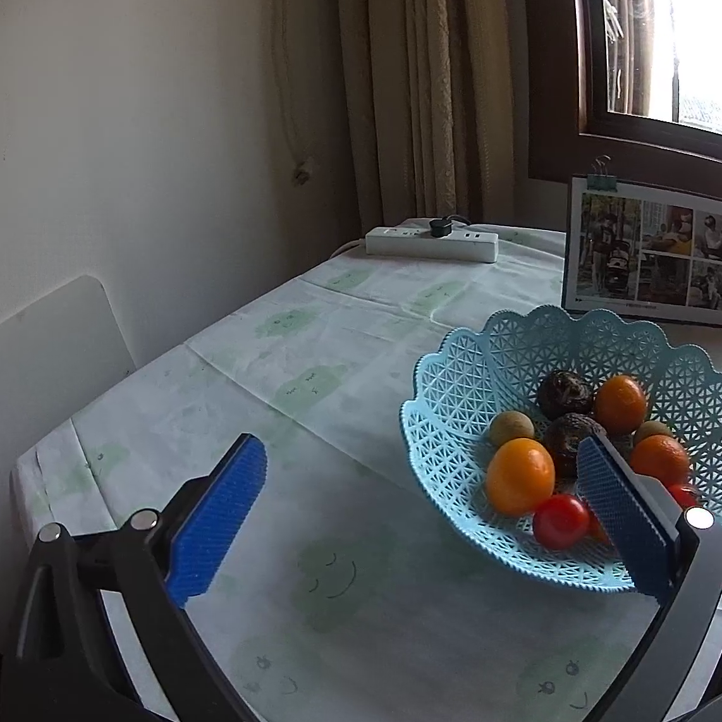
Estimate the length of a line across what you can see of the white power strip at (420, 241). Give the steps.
True size ≈ 18.8 cm
Edge pixels: (365, 238), (498, 247)
Apparent size = √((498 − 365)² + (247 − 238)²) = 133 px
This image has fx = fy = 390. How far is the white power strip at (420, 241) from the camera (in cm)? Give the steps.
Distance = focal length × true size ÷ apparent size = 390 × 18.8 ÷ 133 = 55.1 cm
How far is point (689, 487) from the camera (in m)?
0.154
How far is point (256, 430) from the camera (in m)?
0.259
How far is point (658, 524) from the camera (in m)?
0.064
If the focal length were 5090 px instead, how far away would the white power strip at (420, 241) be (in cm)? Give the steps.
Distance = focal length × true size ÷ apparent size = 5090 × 18.8 ÷ 133 = 719.5 cm
